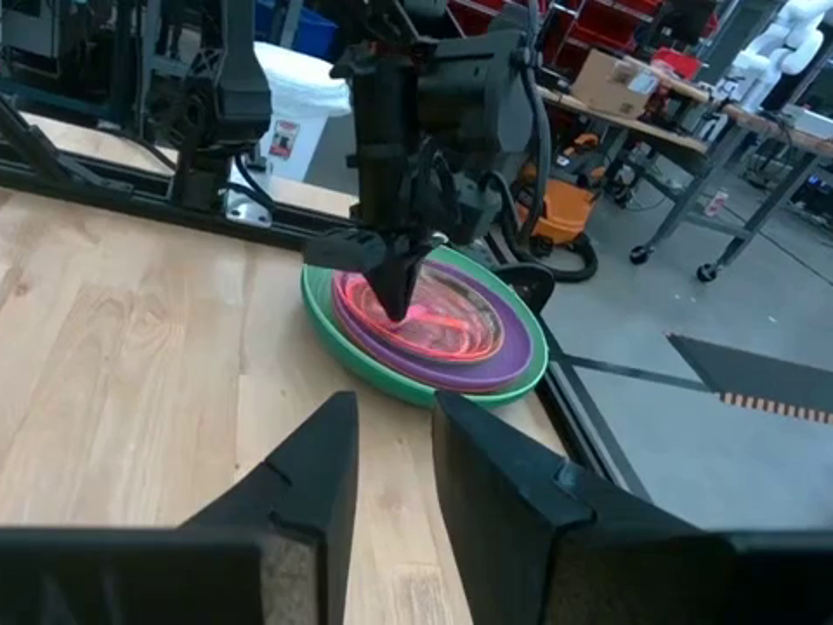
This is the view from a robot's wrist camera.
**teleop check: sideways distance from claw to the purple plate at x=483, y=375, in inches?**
4.5 in right

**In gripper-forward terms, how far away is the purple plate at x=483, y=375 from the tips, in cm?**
roughly 34.0 cm

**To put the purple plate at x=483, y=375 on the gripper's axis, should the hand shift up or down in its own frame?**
down

